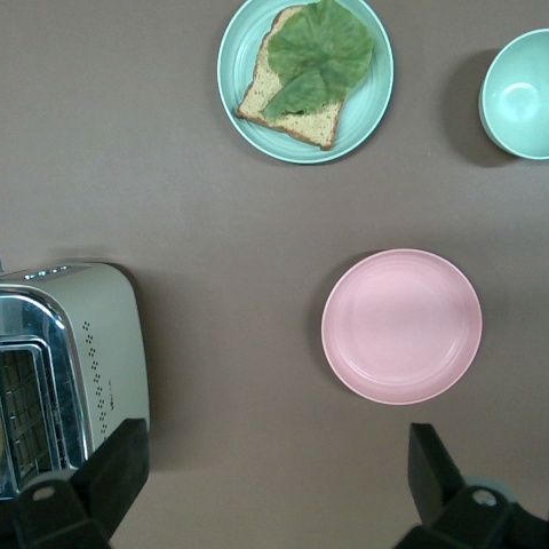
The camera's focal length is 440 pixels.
In the picture, does the path from the blue plate near (365, 105) to the pink plate near (400, 326) go down or up?
Answer: down
Is the pink plate near (400, 326) narrower than 30 centimetres or not? (Y/N)
Answer: Y
